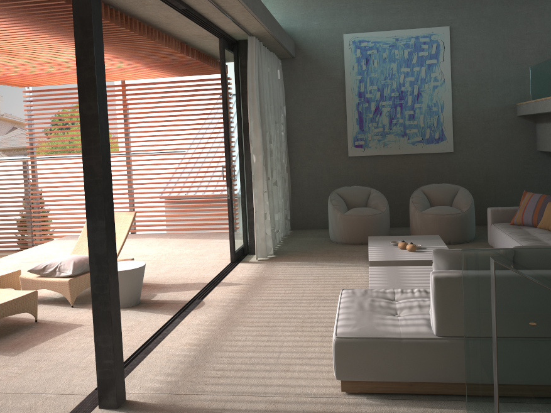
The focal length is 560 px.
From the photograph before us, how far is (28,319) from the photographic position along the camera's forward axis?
5.43m

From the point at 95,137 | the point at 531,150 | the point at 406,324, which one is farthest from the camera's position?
the point at 531,150

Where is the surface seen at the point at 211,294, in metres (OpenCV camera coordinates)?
(-0.67, 0.91, 5.88)

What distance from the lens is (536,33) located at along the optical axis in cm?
864

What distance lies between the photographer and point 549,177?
8895 mm

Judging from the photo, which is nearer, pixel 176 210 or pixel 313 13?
pixel 313 13

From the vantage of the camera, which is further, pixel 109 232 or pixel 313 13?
pixel 313 13

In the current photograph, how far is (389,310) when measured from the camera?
150 inches

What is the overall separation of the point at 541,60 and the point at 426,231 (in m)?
3.53

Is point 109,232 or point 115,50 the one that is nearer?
point 109,232

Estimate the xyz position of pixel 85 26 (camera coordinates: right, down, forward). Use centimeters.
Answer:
(-111, -105, 320)

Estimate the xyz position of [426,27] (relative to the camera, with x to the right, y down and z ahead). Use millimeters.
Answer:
(2476, -2936, 8902)

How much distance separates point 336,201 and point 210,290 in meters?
2.98

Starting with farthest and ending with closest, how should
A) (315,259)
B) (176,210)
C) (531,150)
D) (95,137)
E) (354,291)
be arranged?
(176,210) > (531,150) > (315,259) > (354,291) > (95,137)

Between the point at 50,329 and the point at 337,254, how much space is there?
378 centimetres

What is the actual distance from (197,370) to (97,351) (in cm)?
80

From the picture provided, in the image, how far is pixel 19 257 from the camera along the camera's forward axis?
855cm

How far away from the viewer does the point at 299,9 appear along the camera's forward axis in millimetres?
9196

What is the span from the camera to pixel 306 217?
9.63m

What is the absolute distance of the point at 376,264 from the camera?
19.4 feet

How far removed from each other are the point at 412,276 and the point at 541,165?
16.3 feet

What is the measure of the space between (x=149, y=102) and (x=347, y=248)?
457cm

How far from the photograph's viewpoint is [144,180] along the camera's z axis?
1726 cm
